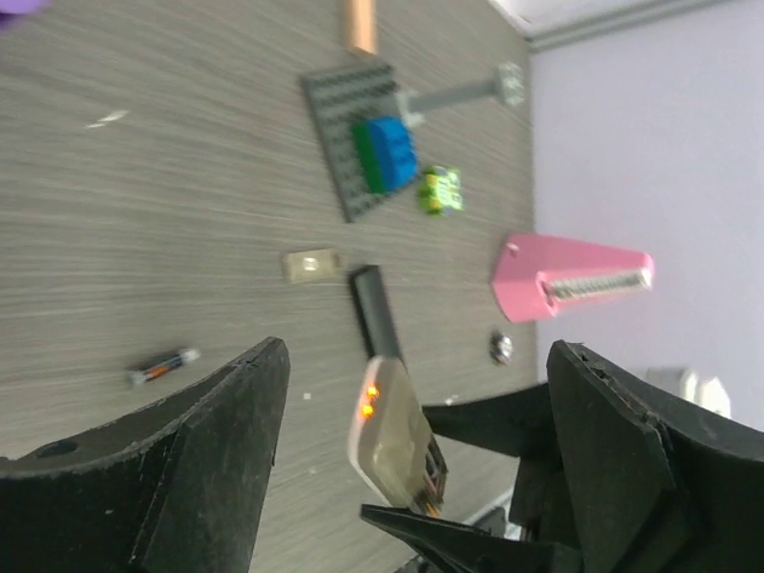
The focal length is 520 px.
Q: Left of the end effector or right of it, where's the grey studded baseplate?
a) left
b) right
A: a
Q: What's the approach-axis offset to the grey studded baseplate from the fingertips?
a) 0.56 m
b) 0.35 m
A: b
